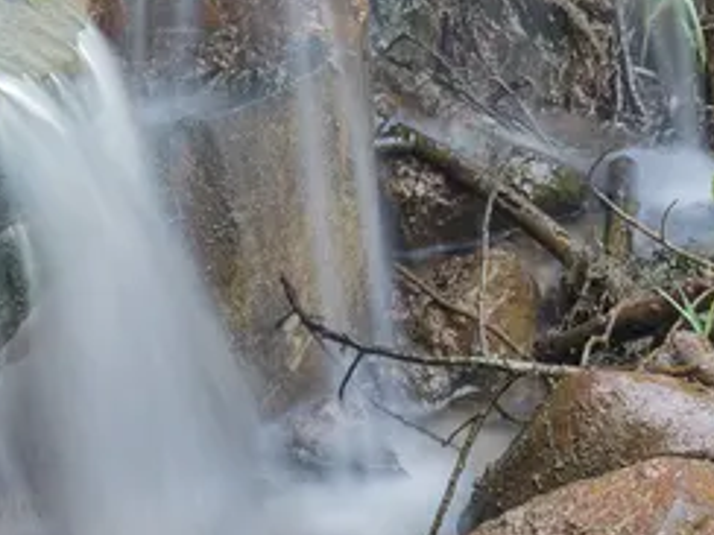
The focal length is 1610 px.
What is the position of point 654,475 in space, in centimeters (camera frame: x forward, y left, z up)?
(341, -62, -44)

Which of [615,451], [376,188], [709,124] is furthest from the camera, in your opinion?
[709,124]

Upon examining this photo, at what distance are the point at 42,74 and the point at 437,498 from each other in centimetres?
238

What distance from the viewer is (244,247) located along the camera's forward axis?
4.93 meters

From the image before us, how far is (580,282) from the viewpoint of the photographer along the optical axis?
18.2 ft

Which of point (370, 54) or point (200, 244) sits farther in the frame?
point (370, 54)

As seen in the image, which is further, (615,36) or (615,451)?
(615,36)

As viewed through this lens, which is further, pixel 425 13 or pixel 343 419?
pixel 425 13

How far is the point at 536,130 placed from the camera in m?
6.58

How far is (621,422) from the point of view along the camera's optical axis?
3.85m

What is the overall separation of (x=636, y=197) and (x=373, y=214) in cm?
124

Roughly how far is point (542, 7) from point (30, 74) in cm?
415

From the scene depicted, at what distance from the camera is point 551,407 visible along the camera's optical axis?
13.2 feet

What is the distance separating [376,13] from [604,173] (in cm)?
113

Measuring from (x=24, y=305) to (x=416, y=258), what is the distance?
9.81 ft

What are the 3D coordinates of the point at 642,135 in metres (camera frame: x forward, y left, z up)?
(6.86, -1.19, 0.55)

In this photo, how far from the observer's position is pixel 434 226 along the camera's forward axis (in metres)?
5.90

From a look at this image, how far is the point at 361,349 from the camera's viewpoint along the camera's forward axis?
4.60 m

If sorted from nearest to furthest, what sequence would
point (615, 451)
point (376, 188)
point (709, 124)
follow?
point (615, 451), point (376, 188), point (709, 124)

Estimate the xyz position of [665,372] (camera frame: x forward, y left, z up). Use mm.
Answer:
(4331, -818, -281)

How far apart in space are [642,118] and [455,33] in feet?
2.86

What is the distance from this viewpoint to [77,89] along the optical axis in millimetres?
3191

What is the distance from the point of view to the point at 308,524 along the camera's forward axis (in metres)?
4.83
